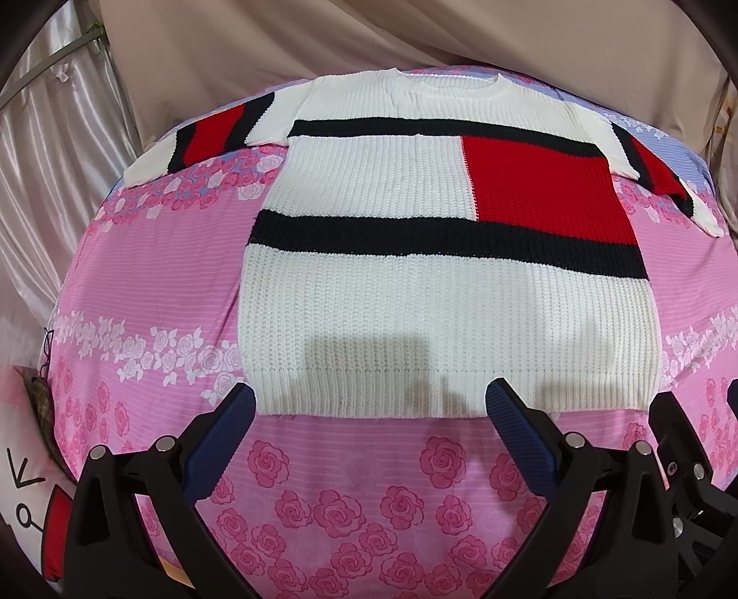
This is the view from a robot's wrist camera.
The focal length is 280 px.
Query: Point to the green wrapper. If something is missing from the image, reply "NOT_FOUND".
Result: NOT_FOUND
Query: Could you estimate how far the pink rose-print bed sheet at [370, 483] is from the camera, in cm? No need to be exact. Number only. If something is missing from the image, reply "NOT_FOUND".
Result: 18
